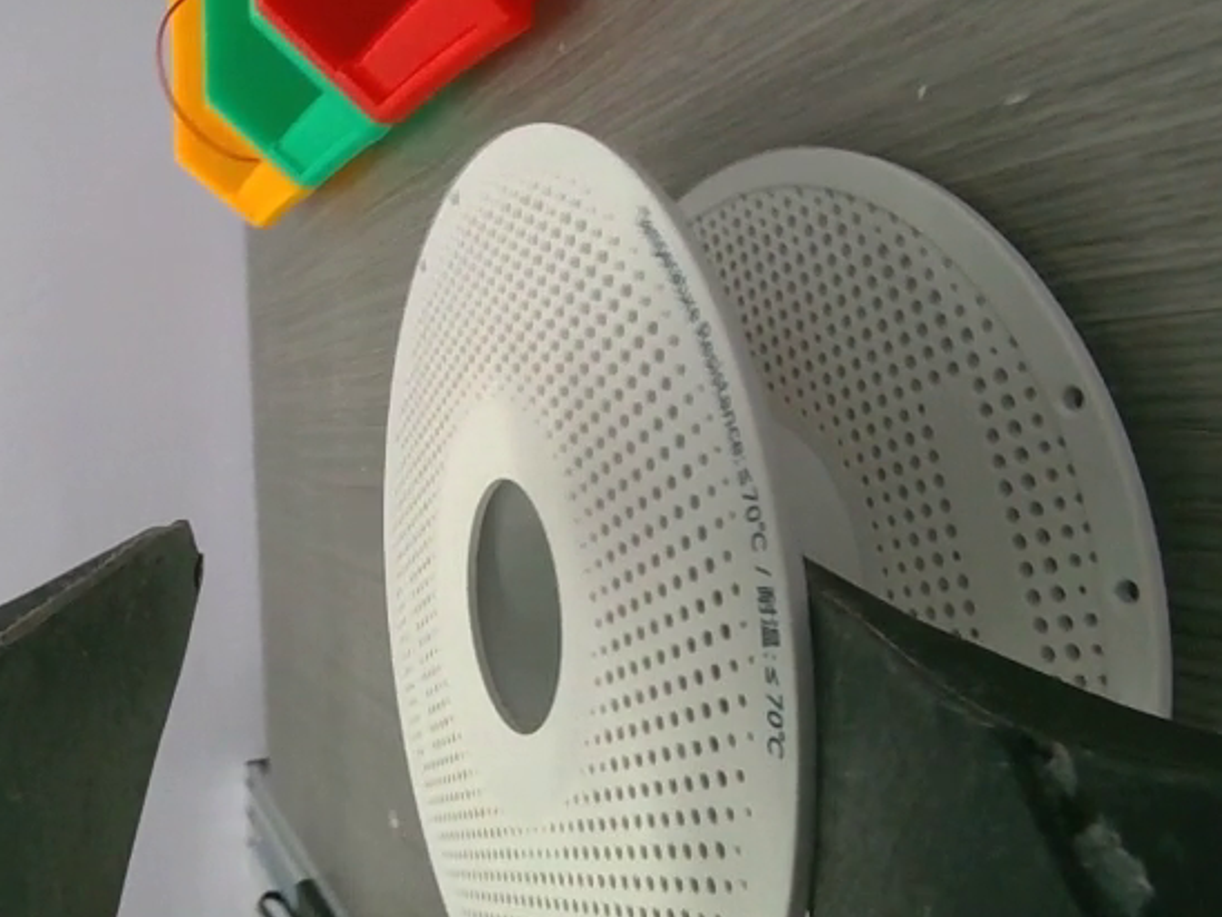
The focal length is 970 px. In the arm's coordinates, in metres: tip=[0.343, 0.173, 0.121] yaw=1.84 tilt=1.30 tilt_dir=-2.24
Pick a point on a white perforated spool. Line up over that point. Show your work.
White perforated spool: pixel (605, 422)
Going straight down, the gripper lands at: (591, 550)
Error right in the image ≈ 0.007 m
Error up in the image ≈ 0.020 m
Image right, in the arm's axes = (cos(yaw), sin(yaw)) = (cos(1.84), sin(1.84)) = (-0.266, 0.964)
Image up, in the arm's axes = (-sin(yaw), cos(yaw)) = (-0.964, -0.266)
Move = error right × image right + error up × image up = 0.007 × (-0.266, 0.964) + 0.020 × (-0.964, -0.266) = (-0.021, 0.001) m
New position = tip + move = (0.343, 0.173) + (-0.021, 0.001) = (0.322, 0.174) m
Distance to move = √((-0.021)² + 0.001²) = 0.021 m
Lined up before the move (within 0.02 m)? 0.021 ≥ 0.02, so no
